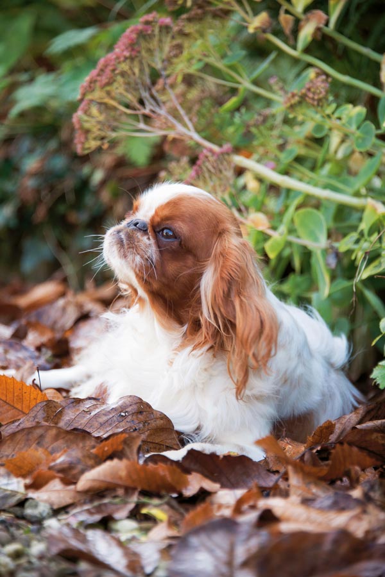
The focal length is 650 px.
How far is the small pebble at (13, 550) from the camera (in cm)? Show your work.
Edge pixels: (1, 551), (25, 551)
Real size ≈ 5.5 cm
Apparent size = 25 − 1 = 24 px
Depth = focal length × real size / apparent size = 650 × 5.5 / 24 = 149.0 cm
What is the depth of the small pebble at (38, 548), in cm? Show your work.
Edge pixels: (36, 540), (36, 557)
Real size ≈ 4.1 cm
Apparent size = 557 − 540 = 17 px
Depth = focal length × real size / apparent size = 650 × 4.1 / 17 = 156.8 cm
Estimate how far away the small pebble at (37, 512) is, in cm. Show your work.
Edge pixels: (23, 510), (52, 510)
Real size ≈ 7.9 cm
Apparent size = 52 − 23 = 29 px
Depth = focal length × real size / apparent size = 650 × 7.9 / 29 = 177.1 cm
